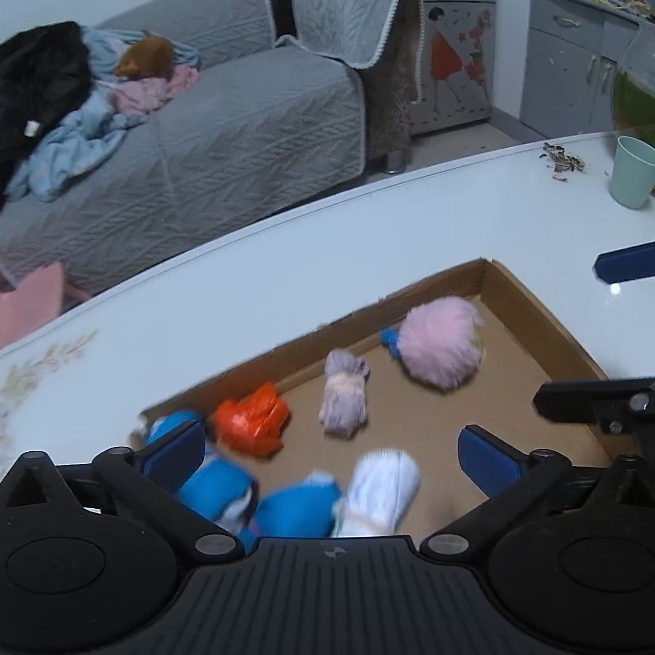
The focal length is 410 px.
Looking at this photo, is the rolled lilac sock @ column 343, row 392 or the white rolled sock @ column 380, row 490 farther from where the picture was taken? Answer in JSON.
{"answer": "rolled lilac sock"}

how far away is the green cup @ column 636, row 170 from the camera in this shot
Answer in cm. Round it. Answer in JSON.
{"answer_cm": 35}

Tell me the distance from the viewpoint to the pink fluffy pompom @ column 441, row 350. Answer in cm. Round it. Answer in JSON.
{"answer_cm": 27}

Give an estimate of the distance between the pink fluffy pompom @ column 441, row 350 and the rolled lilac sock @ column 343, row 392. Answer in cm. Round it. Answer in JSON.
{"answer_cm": 7}

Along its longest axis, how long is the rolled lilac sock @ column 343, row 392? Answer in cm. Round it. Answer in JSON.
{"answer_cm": 6}

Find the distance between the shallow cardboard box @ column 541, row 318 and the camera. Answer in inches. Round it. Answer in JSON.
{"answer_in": 11}

